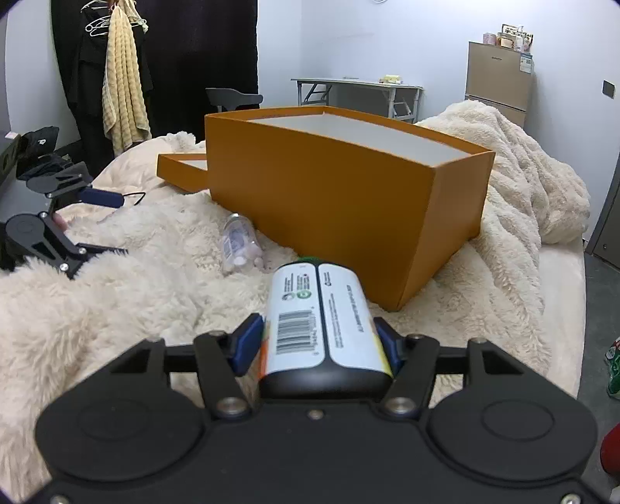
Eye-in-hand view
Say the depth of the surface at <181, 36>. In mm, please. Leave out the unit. 1204
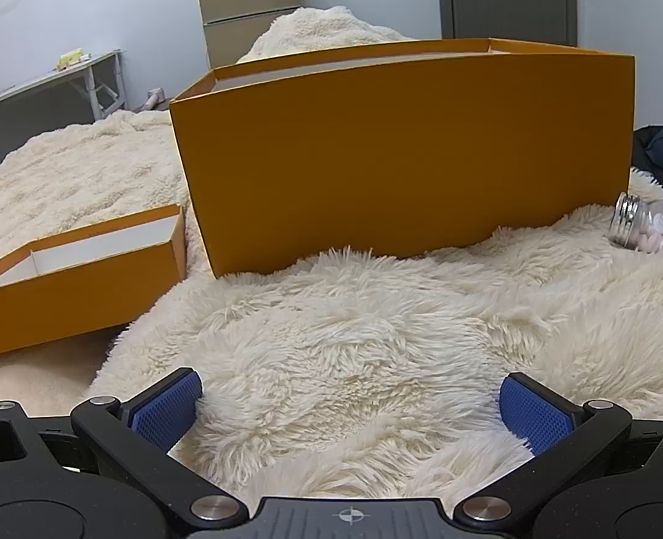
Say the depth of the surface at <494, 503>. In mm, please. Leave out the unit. 61
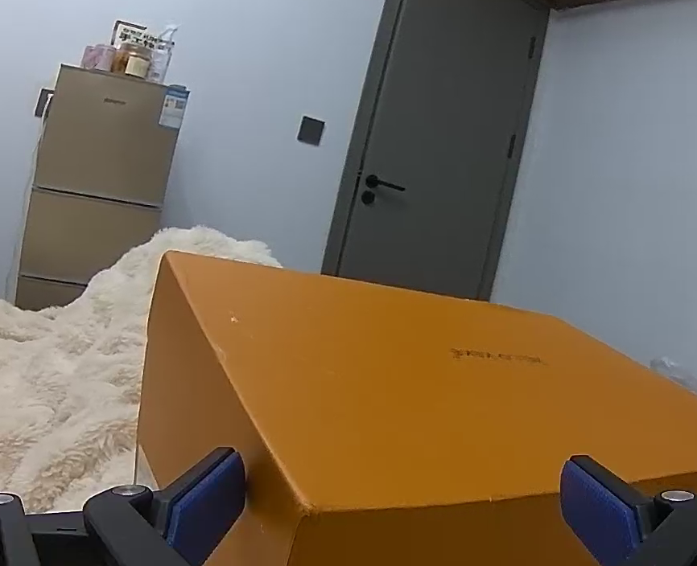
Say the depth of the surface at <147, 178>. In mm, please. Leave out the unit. 1363
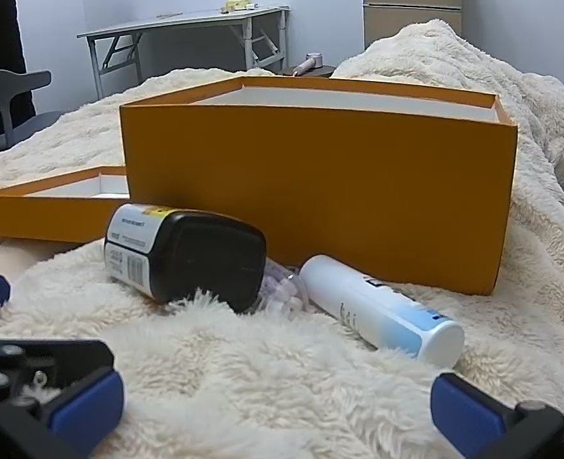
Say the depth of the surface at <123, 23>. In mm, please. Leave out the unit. 2137
